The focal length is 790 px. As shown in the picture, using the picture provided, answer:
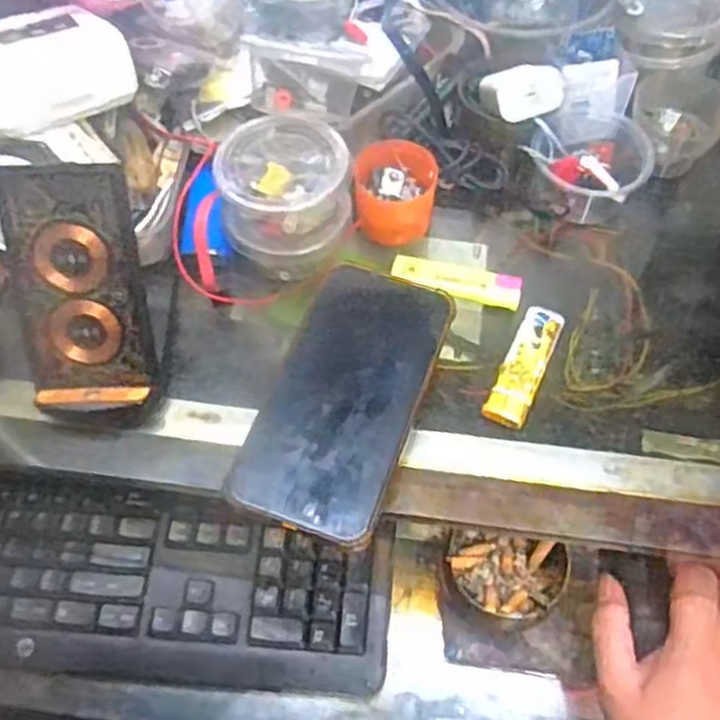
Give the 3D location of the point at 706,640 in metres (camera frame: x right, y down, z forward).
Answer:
(0.197, 0.159, 0.446)

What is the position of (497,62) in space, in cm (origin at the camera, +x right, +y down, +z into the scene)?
(9.8, -21.0, 55.5)

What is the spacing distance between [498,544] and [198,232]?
0.283m

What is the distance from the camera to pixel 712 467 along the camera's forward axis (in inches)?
17.68

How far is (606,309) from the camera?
1.937 ft

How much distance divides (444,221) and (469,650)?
321mm

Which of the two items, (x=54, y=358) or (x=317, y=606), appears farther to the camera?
(x=317, y=606)

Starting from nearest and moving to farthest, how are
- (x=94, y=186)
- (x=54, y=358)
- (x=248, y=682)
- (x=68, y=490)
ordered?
(x=94, y=186) < (x=54, y=358) < (x=248, y=682) < (x=68, y=490)

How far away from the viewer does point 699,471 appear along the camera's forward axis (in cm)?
44.7

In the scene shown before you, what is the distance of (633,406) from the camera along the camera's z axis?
46.5 centimetres

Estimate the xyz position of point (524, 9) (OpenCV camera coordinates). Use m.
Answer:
(0.116, -0.248, 0.555)

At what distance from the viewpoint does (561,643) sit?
1.692 ft

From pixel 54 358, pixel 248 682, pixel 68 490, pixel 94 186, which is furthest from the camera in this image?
pixel 68 490

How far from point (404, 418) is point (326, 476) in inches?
2.07

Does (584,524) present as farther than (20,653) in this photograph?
No

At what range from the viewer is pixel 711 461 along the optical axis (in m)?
0.452

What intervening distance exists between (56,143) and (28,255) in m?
0.070

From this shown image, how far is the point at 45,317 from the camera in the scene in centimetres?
43.8

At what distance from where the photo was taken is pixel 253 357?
501 millimetres

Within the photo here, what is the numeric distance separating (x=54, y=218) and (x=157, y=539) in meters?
0.232

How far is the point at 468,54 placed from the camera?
0.553 meters

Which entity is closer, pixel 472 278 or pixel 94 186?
pixel 94 186

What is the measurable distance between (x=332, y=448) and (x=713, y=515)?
0.211 m
